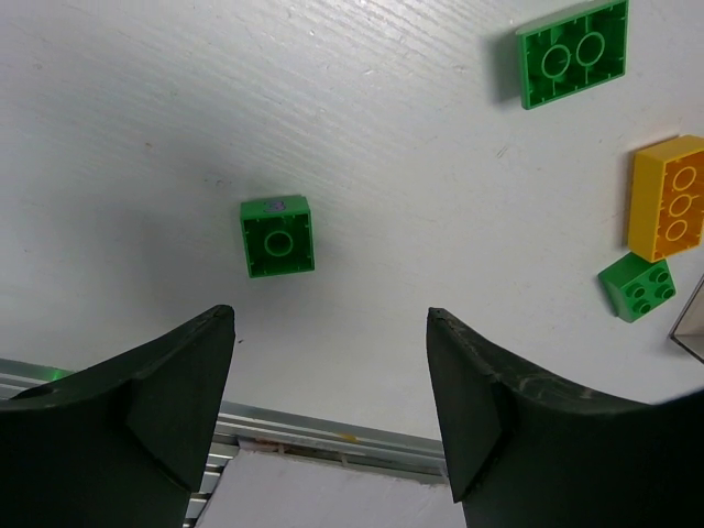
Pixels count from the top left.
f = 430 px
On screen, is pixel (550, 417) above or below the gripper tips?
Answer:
below
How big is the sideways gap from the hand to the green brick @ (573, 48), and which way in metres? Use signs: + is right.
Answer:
0.104
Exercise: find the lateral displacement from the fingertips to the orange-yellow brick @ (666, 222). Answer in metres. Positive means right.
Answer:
0.187
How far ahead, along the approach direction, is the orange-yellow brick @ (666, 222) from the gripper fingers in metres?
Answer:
0.093
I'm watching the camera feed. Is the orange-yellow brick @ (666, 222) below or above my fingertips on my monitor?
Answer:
above
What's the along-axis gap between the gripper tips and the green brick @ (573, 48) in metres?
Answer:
0.110
